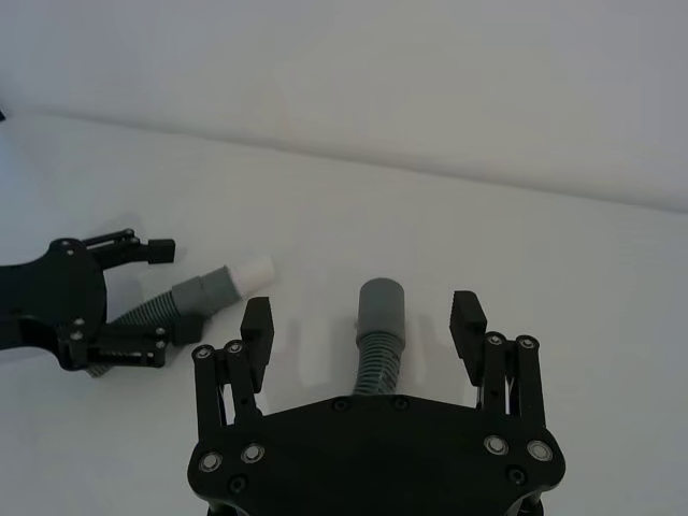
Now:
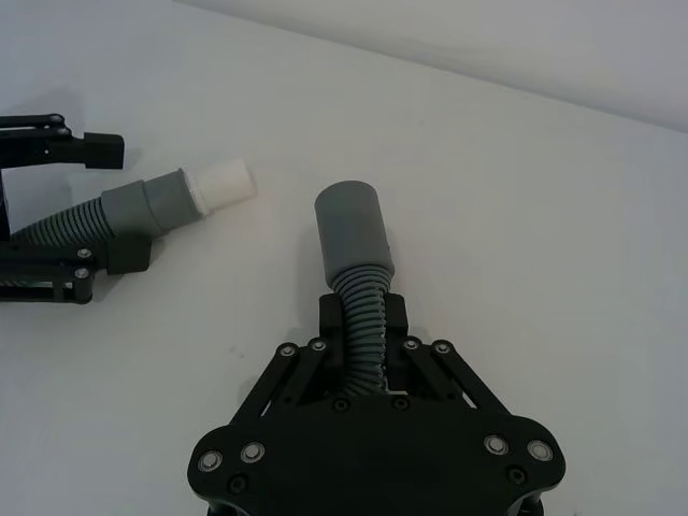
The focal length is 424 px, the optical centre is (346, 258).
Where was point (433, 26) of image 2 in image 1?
[402, 169]
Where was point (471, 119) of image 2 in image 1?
[434, 235]
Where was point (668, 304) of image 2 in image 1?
[580, 351]
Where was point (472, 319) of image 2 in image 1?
[445, 377]
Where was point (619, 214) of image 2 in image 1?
[543, 292]
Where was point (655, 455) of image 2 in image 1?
[577, 456]
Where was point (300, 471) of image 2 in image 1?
on the gripper
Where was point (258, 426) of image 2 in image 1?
on the gripper
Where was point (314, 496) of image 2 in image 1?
on the gripper
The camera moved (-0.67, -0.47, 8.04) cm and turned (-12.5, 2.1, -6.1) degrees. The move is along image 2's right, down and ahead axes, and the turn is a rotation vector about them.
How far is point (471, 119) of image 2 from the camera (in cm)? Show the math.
In image 1: (434, 235)
Lens distortion: small
Without the rotation = (434, 235) rotated by (12.5, -2.1, 6.1) degrees = (428, 149)
Disparity in x = 428 - 471 = -43 px
Pixels from centre = 428 - 346 = 82 px
Depth = (focal length * move right - pixels from centre * move ahead) / disparity = (424 * (-0.67) - 82 * 8.04) / (-43) = (-284.08 - 659.28) / (-43) = -943.36 / (-43) = 21.9 cm
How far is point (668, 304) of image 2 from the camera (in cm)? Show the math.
In image 1: (580, 351)
Lens distortion: small
Without the rotation = (580, 351) rotated by (12.5, -2.1, 6.1) degrees = (548, 279)
Disparity in x = 548 - 668 = -120 px
Pixels from centre = 548 - 346 = 202 px
Depth = (focal length * move right - pixels from centre * move ahead) / disparity = (424 * (-0.67) - 202 * 8.04) / (-120) = (-284.08 - 1624.08) / (-120) = -1908.16 / (-120) = 15.9 cm
